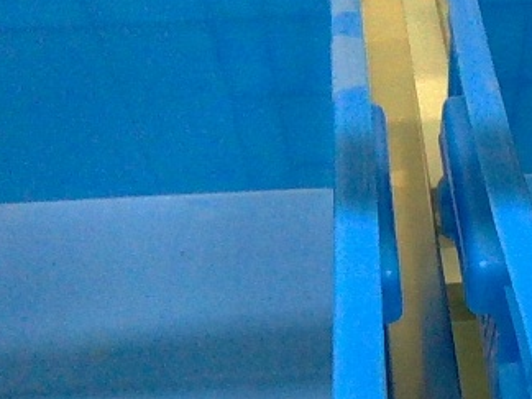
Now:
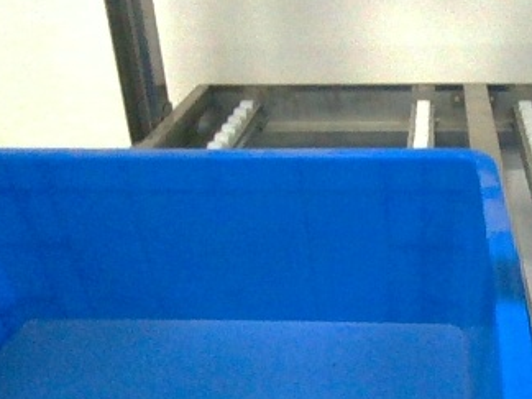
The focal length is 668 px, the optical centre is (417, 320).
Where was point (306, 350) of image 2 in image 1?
[145, 236]
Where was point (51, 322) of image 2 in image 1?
out of view
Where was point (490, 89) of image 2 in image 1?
out of view
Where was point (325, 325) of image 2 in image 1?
[169, 200]
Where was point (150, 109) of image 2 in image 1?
out of view
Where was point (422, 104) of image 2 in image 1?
out of view
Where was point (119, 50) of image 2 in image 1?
out of view
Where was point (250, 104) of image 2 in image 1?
out of view
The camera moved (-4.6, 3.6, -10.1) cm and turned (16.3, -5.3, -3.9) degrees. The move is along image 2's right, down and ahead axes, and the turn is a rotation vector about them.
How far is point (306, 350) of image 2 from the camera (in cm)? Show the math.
In image 1: (145, 236)
Lens distortion: small
With the camera's turn undone = (145, 236) rotated by (-16.3, 5.3, 3.9) degrees = (214, 411)
Disparity in x = 214 - 306 = -92 px
Pixels from centre = 214 - 417 = -203 px
Depth = (focal length · move right - pixels from centre · move ahead) / disparity = (668 · (-4.6) - (-203) · (-10.1)) / (-92) = (-3072.8 - 2050.3) / (-92) = -5123.1 / (-92) = 55.7 cm
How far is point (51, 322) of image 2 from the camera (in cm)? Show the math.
In image 1: out of view, so can't triangulate
Depth by eye ≈ 57.9 cm
